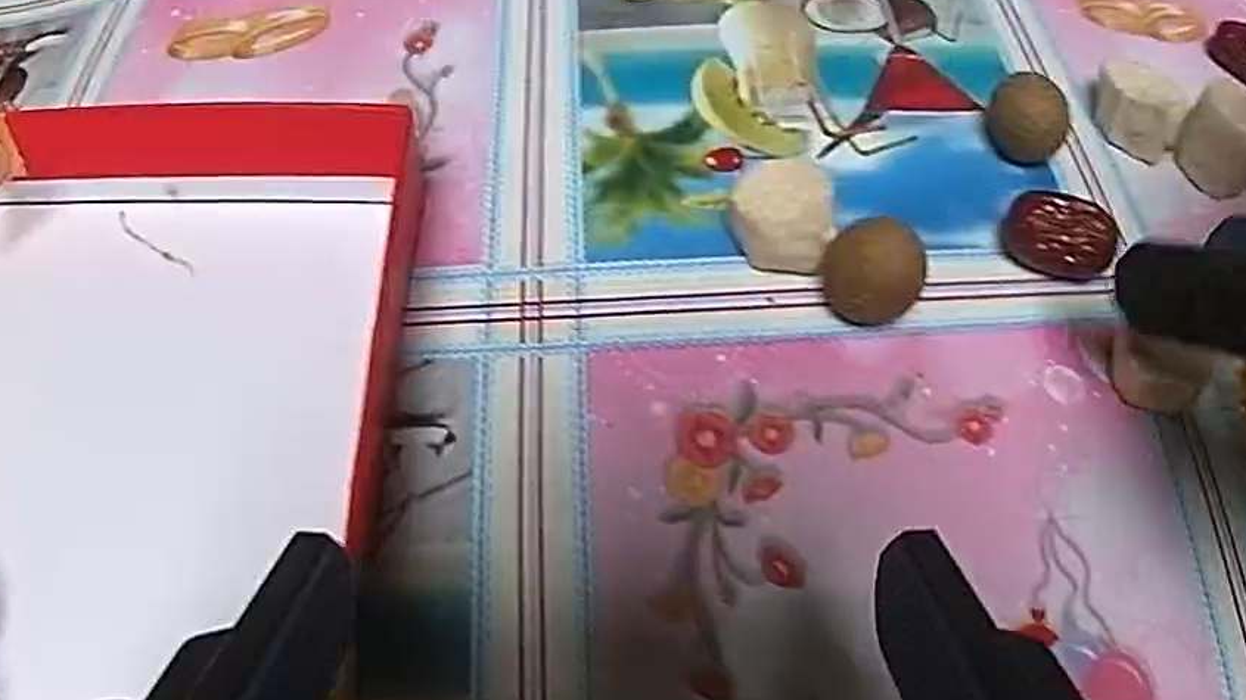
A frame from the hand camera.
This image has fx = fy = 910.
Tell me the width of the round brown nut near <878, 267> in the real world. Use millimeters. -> I'd put it at 22 mm.
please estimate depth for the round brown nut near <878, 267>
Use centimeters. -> It's roughly 17.3 cm from the lens.
